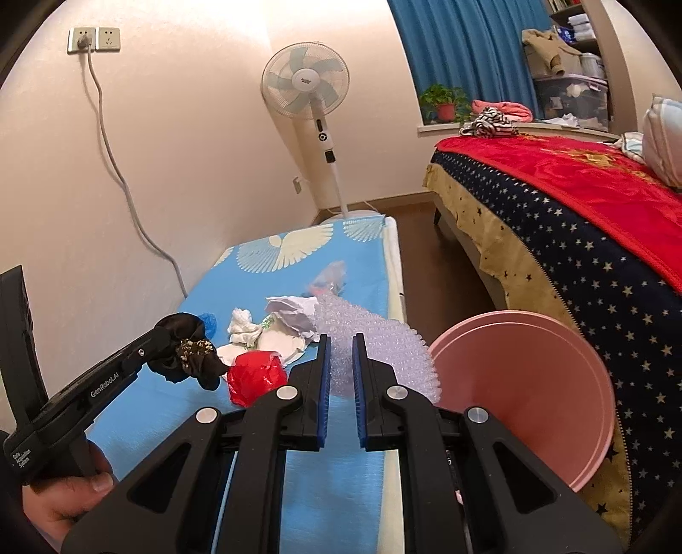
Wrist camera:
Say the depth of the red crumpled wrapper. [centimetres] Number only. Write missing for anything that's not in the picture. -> 25.7
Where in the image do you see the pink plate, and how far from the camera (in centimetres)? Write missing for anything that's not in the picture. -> missing
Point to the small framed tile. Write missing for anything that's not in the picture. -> missing
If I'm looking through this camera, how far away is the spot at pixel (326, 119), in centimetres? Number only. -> 135.4
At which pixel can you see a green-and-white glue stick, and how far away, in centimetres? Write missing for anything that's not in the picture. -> missing
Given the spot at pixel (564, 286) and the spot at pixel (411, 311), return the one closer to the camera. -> spot at pixel (564, 286)
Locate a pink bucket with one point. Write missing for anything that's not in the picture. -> (532, 383)
